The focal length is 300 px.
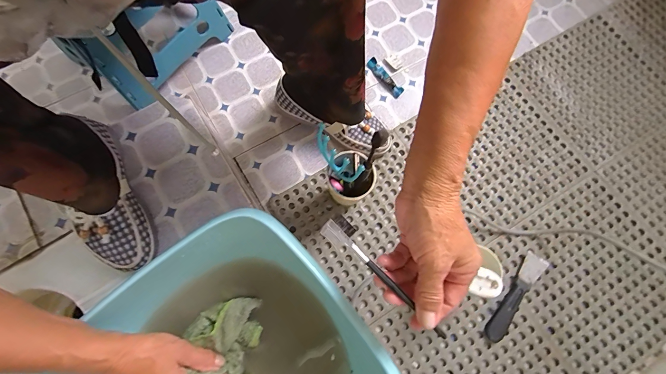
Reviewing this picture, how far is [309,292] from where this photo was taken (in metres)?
0.418

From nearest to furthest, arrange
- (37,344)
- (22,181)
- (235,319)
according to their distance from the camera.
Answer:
1. (22,181)
2. (37,344)
3. (235,319)

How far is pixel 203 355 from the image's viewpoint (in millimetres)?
376

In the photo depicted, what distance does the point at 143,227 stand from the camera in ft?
1.465

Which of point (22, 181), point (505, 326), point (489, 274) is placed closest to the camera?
point (22, 181)

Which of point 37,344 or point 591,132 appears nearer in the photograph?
point 37,344

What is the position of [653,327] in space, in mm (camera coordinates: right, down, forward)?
(553, 242, 526)

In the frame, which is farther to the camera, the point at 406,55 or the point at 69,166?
the point at 406,55

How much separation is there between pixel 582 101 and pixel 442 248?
66.3 cm

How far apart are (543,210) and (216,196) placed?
60.3cm

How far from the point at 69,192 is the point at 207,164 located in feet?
0.743

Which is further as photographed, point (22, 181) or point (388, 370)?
point (388, 370)

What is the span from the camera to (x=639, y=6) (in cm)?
73.7

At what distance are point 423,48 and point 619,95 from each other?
1.429ft

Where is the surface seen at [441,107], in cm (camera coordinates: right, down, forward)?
(9.1, -6.8, 25.7)

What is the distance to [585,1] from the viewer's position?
73.5 centimetres

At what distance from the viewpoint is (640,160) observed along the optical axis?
62.0 cm

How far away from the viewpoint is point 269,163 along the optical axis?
0.615 metres

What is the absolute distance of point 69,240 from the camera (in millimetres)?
492

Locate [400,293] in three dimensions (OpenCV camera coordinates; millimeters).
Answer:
(61, 96, 275)

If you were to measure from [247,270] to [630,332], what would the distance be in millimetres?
651

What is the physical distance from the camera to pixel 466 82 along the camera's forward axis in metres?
0.244

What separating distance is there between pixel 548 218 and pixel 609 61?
41.6 cm
